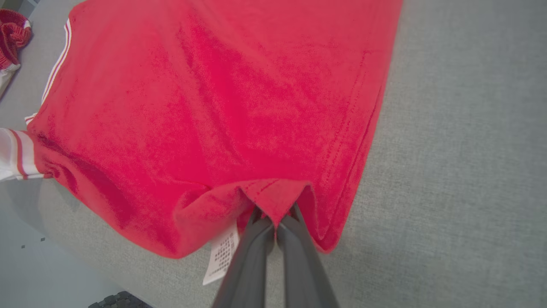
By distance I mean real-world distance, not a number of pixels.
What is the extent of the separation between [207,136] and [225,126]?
0.019 metres

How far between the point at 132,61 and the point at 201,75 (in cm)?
10.1

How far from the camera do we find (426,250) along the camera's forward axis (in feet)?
0.418

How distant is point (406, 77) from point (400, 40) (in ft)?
0.106

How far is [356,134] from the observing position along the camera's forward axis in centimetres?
14.3

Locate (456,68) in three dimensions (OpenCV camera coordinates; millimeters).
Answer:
(126, -71, 139)

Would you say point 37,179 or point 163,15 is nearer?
point 163,15

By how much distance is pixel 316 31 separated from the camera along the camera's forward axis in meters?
0.166

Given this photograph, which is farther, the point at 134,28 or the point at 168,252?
the point at 134,28

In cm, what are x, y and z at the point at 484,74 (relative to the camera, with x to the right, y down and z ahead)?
(14.1, -6.6, 13.4)

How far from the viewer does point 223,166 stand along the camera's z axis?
17.1 centimetres

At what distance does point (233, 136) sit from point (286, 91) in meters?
0.055

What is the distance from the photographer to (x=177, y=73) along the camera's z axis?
7.84 inches

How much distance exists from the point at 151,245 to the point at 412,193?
0.207 m

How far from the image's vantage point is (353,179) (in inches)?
5.59

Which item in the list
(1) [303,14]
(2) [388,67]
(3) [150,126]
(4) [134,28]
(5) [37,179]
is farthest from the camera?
(5) [37,179]

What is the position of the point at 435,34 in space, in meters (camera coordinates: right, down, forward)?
(0.119, -0.101, 0.148)

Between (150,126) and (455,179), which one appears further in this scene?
(150,126)

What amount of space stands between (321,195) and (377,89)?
8.5cm

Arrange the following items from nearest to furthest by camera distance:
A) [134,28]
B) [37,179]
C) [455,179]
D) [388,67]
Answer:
[455,179] < [388,67] < [134,28] < [37,179]

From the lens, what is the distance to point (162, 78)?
207 millimetres

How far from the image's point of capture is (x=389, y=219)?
135 mm

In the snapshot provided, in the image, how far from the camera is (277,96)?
0.165 m
